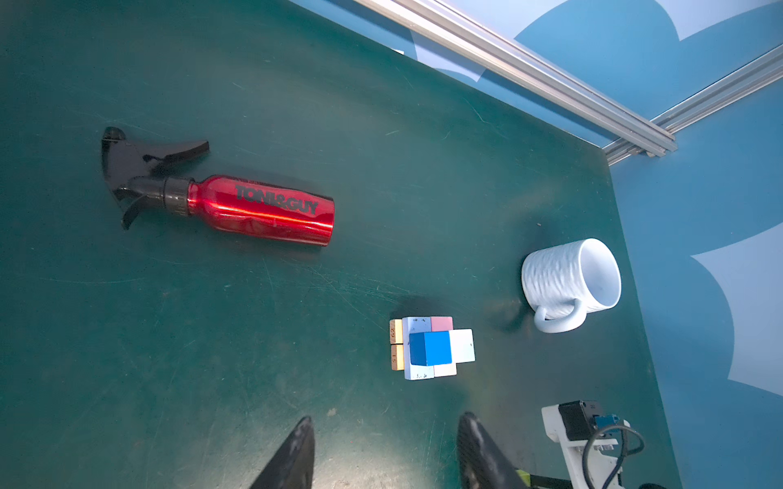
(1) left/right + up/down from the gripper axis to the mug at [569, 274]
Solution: right: 23.9 centimeters and down: 7.5 centimeters
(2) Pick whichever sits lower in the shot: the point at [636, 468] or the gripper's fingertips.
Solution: the point at [636, 468]
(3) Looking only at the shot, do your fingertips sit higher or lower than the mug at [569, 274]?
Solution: lower
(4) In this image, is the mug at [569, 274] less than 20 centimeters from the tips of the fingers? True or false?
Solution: false
